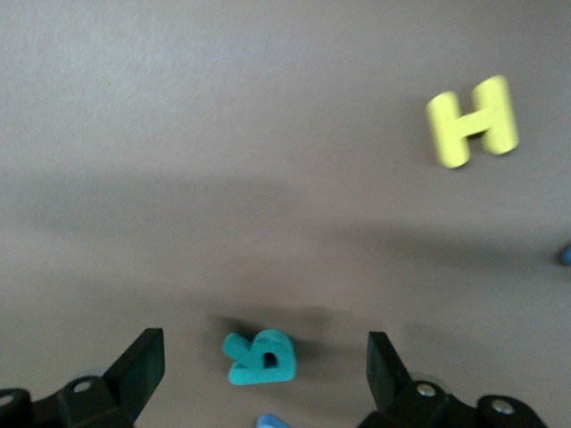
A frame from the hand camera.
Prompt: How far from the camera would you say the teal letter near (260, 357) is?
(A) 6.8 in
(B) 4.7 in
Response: (A) 6.8 in

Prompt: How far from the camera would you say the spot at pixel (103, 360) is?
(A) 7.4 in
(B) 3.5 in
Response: (A) 7.4 in

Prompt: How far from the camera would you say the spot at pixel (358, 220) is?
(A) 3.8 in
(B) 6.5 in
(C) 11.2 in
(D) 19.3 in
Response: (B) 6.5 in

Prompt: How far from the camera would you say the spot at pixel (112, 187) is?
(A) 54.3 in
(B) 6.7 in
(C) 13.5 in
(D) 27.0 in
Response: (B) 6.7 in

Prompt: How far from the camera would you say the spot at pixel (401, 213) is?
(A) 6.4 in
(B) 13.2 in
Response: (A) 6.4 in

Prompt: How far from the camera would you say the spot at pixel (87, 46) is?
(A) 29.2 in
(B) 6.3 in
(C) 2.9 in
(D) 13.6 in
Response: (B) 6.3 in

